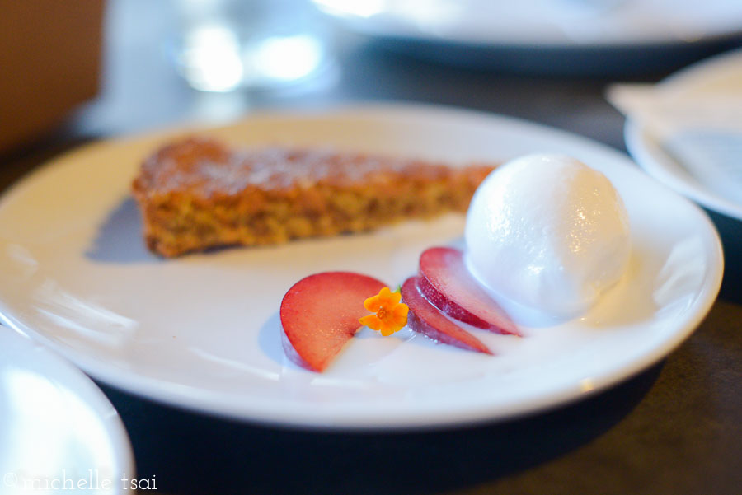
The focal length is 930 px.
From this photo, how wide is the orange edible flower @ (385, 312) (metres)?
~0.013 m
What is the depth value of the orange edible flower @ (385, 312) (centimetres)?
~26.0 cm
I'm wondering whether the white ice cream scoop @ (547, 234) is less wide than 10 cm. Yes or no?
yes
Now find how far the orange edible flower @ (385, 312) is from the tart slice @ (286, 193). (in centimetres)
~7.3 cm
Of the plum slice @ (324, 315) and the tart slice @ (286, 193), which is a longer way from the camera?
the tart slice
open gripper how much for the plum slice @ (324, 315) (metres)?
~0.022 m
